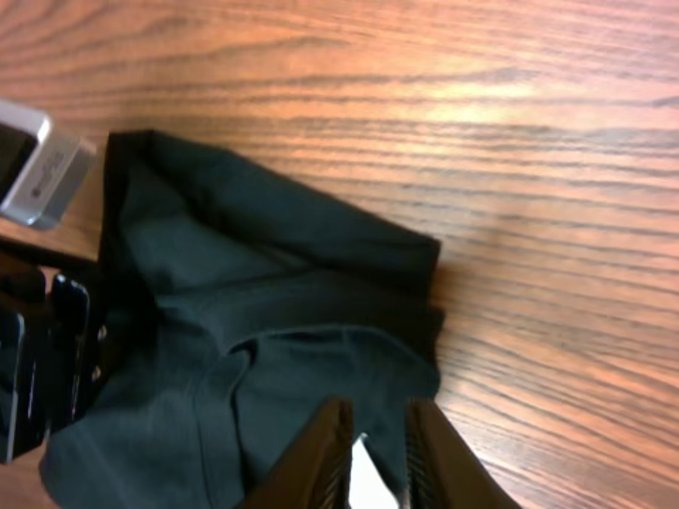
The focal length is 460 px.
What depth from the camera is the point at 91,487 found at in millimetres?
277

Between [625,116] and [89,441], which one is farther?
[89,441]

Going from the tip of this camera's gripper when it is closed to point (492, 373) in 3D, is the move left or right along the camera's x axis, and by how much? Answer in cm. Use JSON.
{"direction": "right", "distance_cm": 6.9}

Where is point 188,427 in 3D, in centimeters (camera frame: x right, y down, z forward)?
(-7.8, 9.1, 24.7)

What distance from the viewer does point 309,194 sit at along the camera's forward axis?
243mm

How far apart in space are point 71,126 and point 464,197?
0.796 ft

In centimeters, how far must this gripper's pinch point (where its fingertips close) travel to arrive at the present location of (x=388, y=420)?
14.0

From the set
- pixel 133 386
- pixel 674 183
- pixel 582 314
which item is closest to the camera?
pixel 674 183

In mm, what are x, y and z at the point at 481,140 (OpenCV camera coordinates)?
(67, -53, 210)

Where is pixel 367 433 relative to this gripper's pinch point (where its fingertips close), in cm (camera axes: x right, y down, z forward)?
(0.7, 5.5, 13.5)

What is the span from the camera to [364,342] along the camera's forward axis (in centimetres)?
22.0

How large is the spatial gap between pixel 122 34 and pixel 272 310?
0.186 metres

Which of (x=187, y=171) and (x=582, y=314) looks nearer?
(x=582, y=314)

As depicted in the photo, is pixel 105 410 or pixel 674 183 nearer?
pixel 674 183

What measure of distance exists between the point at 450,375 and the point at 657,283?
0.105m

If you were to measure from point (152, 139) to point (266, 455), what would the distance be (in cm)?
18.6

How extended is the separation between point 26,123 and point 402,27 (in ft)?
0.530

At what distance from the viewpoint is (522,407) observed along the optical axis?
222 mm

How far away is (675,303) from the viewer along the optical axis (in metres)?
0.190

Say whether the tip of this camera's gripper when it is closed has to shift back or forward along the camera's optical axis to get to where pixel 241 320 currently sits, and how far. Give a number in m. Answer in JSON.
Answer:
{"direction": "forward", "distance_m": 0.123}

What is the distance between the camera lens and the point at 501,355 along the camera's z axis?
0.726ft

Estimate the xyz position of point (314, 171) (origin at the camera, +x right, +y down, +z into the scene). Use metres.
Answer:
(-0.012, -0.043, 0.242)

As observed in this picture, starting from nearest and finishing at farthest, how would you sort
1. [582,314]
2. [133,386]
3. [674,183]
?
1. [674,183]
2. [582,314]
3. [133,386]

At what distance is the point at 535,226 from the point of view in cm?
20.7

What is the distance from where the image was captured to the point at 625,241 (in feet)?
0.637

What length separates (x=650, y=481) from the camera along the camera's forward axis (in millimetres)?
205

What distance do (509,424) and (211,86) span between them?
23.8 cm
